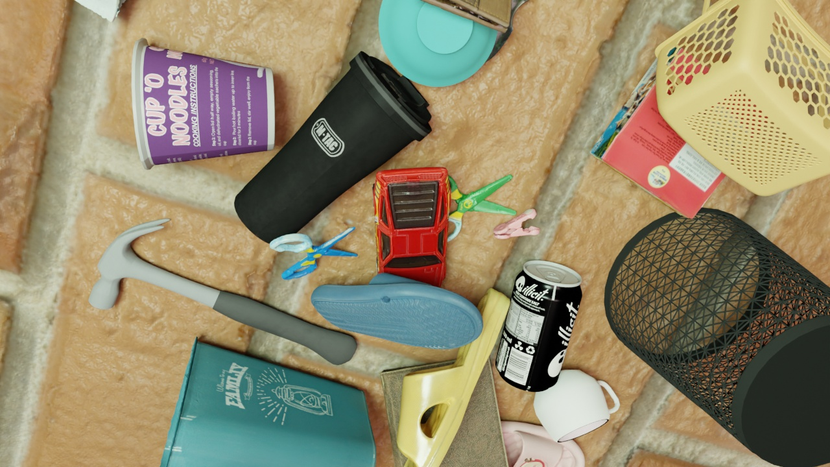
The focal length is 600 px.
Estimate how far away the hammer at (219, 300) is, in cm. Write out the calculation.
Edge pixels: (96, 282), (356, 342)
Actual size across the line of sight ≈ 31.6 cm
Size in the image = √((356 − 96)² + (342 − 282)²) = 267 px
Distance from the camera = focal length × actual size ÷ size in the image = 600 × 31.6 ÷ 267 = 71.0 cm
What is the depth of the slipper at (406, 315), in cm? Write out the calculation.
Edge pixels: (313, 290), (481, 332)
Actual size across the line of sight ≈ 19.5 cm
Size in the image = √((481 − 313)² + (332 − 290)²) = 173 px
Distance from the camera = focal length × actual size ÷ size in the image = 600 × 19.5 ÷ 173 = 67.6 cm
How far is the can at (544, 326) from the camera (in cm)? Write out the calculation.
Edge pixels: (555, 263), (522, 389)
Actual size across the line of sight ≈ 16.1 cm
Size in the image = √((555 − 522)² + (389 − 263)²) = 130 px
Distance from the camera = focal length × actual size ÷ size in the image = 600 × 16.1 ÷ 130 = 74.3 cm
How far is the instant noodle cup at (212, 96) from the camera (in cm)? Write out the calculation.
Edge pixels: (132, 103), (274, 103)
Actual size across the line of sight ≈ 14.1 cm
Size in the image = 274 − 132 = 142 px
Distance from the camera = focal length × actual size ÷ size in the image = 600 × 14.1 ÷ 142 = 59.6 cm
